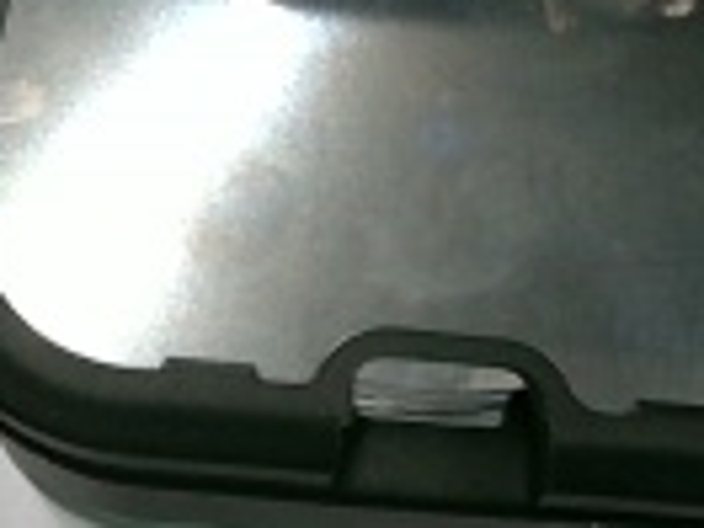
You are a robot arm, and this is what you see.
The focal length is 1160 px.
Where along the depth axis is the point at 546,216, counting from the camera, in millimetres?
approx. 78 mm
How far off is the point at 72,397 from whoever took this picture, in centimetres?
approx. 7.0 cm
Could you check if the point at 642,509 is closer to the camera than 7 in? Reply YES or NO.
YES
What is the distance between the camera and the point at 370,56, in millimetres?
approx. 81 mm
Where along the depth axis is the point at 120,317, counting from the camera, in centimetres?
approx. 7.2 cm
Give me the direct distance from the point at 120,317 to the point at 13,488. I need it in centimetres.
approx. 9.2 cm
